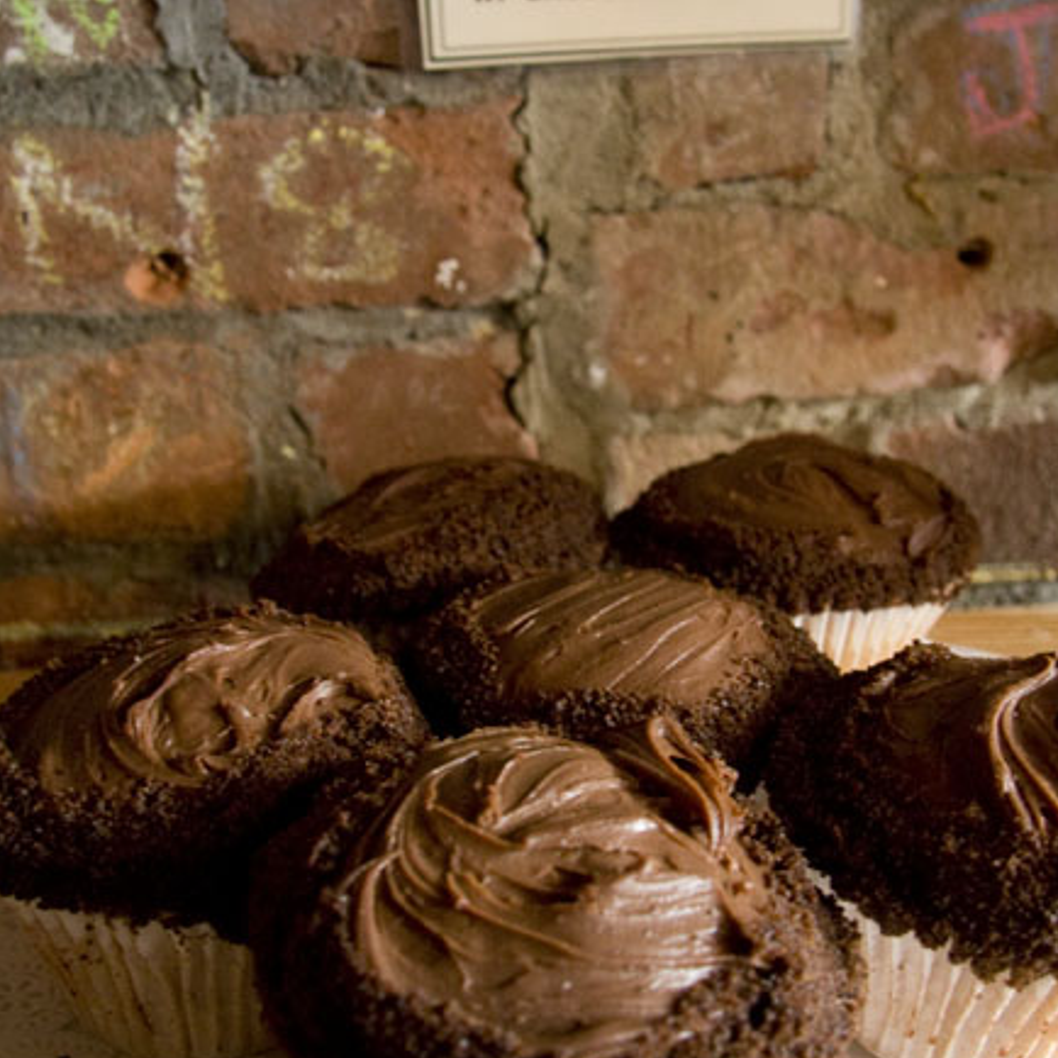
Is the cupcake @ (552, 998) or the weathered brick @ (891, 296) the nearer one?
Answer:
The cupcake.
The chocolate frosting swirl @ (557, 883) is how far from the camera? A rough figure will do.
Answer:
Around 334 mm.
